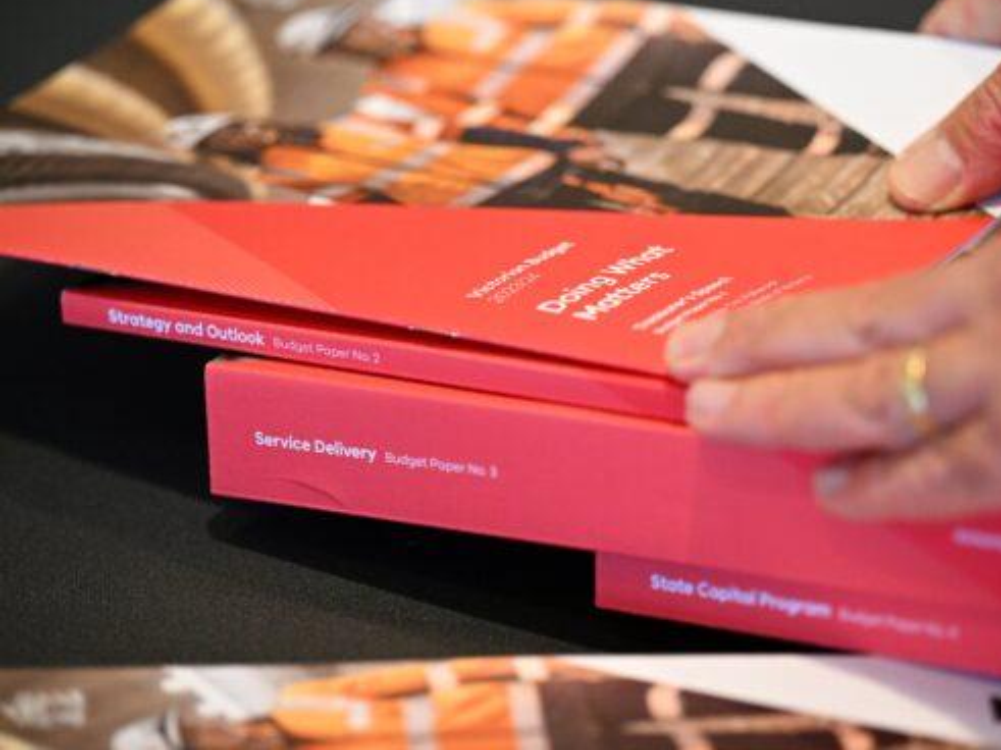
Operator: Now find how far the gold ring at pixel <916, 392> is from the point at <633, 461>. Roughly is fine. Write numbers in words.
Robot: Eight centimetres.
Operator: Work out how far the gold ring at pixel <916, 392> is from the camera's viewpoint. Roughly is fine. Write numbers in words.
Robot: Fifty-eight centimetres.
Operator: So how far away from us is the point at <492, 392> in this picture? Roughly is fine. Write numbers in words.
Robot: Sixty-five centimetres.
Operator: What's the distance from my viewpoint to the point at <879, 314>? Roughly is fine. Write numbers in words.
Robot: Fifty-nine centimetres.
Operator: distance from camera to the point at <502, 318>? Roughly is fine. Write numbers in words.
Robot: Sixty-six centimetres.
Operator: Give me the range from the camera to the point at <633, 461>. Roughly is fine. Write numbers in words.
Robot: Sixty-three centimetres.
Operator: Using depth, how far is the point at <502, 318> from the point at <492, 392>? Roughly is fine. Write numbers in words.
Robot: Two centimetres.
